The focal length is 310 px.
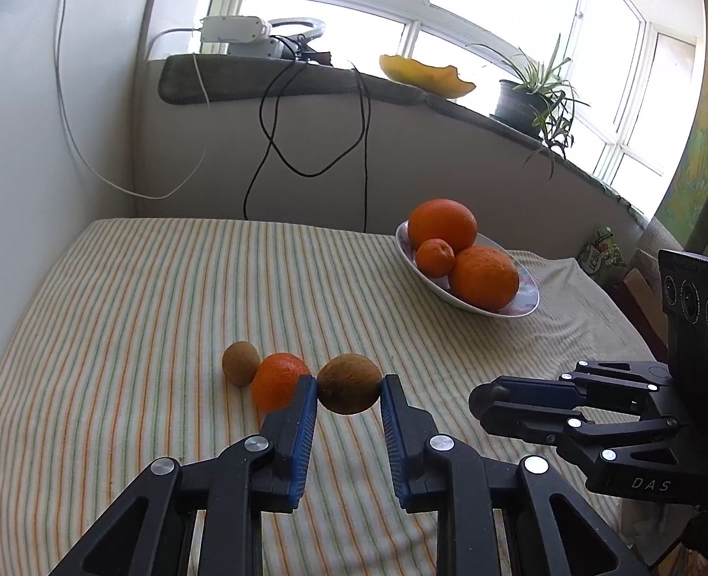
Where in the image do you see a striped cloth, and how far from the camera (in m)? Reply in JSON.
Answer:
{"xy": [151, 296], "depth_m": 0.217}

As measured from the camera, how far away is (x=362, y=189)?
0.55 meters

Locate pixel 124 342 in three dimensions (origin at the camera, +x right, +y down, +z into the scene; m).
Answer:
(-0.164, 0.037, 0.178)

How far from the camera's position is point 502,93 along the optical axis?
0.57 m

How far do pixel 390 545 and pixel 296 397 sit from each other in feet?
0.34

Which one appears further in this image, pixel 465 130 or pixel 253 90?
pixel 465 130

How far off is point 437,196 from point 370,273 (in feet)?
1.17

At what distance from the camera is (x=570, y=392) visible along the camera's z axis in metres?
0.14

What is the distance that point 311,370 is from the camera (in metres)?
0.21

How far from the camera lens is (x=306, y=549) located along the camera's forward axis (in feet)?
0.37

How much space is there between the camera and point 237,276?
26.4 centimetres

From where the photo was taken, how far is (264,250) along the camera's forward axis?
0.990 ft

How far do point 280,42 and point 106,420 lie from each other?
0.55 m

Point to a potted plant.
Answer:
[529, 102]

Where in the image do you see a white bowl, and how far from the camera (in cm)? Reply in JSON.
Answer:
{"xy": [519, 309], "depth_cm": 29.0}

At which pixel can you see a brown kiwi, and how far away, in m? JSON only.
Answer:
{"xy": [349, 383], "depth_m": 0.114}

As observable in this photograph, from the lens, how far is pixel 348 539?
0.400 ft

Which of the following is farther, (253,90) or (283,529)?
(253,90)

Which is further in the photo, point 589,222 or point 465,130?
point 589,222

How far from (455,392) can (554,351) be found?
162 millimetres

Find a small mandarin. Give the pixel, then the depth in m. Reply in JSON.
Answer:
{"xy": [434, 258], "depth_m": 0.279}

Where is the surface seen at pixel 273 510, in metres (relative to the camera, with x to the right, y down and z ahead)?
(-0.020, 0.055, 0.062)
